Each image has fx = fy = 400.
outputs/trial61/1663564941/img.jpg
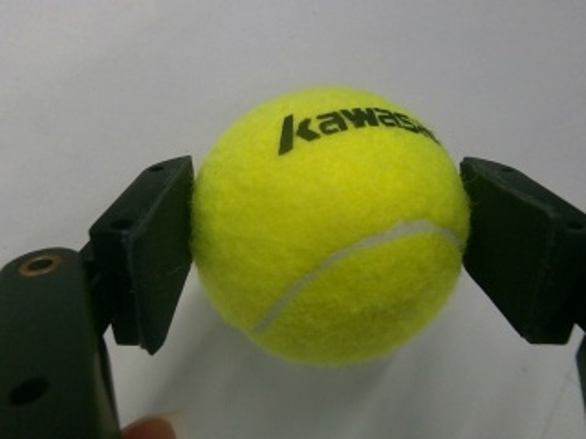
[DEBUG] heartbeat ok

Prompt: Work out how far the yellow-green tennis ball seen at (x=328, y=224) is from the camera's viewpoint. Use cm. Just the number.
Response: 6.4

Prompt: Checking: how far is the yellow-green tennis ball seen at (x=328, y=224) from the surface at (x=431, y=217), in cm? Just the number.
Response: 1.9

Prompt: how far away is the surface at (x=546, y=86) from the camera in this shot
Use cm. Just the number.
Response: 19.8

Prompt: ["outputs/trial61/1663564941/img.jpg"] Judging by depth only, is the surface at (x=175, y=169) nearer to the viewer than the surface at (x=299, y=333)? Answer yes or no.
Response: No

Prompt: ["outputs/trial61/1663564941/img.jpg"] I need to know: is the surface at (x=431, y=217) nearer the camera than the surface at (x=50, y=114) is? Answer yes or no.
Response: Yes

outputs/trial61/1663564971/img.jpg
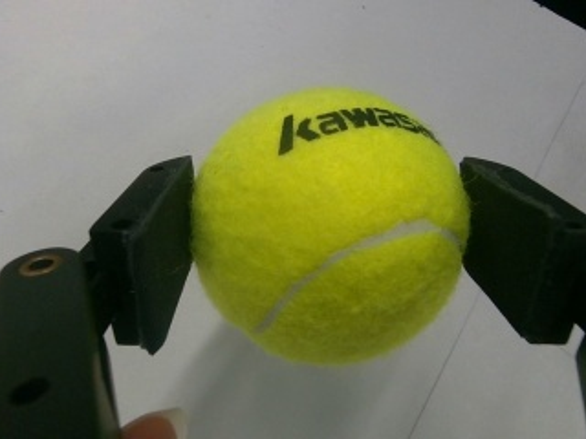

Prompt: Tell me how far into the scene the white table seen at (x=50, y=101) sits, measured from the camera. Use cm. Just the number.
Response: 19.7

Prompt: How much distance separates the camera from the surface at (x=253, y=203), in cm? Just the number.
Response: 6.7

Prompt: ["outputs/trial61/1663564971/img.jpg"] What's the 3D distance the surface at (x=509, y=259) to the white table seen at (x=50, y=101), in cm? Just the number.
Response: 21.2

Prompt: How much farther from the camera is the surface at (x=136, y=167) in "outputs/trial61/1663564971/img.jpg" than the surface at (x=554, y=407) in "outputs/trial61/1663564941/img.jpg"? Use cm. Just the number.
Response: 4.6

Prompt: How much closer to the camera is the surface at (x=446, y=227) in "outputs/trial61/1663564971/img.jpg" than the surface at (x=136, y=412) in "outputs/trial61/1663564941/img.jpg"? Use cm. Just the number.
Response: 5.1

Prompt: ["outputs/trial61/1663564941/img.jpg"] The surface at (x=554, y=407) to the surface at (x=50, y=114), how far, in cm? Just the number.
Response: 21.8

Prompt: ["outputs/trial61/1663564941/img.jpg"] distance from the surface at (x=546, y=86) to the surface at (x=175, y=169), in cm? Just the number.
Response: 19.6

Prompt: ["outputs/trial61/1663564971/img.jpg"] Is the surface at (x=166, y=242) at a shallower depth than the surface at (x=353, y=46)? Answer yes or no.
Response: Yes

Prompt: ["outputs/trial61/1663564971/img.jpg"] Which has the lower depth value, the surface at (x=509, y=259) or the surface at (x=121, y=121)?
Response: surface at (x=509, y=259)

